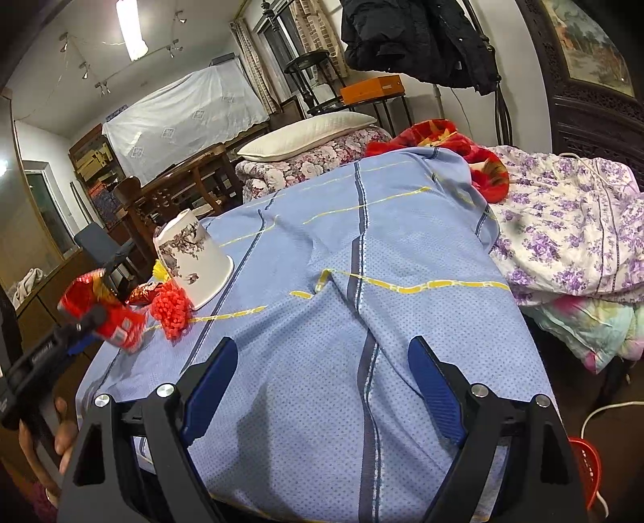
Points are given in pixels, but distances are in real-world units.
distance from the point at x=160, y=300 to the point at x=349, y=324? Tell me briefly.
Best guess: 18.5 cm.
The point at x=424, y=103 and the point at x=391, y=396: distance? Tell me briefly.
164.1 cm or so.
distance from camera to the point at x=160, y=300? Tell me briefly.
Depth: 20.5 cm.
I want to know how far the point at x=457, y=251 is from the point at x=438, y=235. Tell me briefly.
About 2.6 cm apart.
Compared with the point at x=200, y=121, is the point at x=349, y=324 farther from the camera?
no
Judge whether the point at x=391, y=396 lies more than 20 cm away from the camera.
no
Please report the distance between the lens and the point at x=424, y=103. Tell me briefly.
Roughly 116.3 cm.
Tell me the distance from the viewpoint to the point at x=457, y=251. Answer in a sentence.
It's roughly 16.1 cm from the lens.
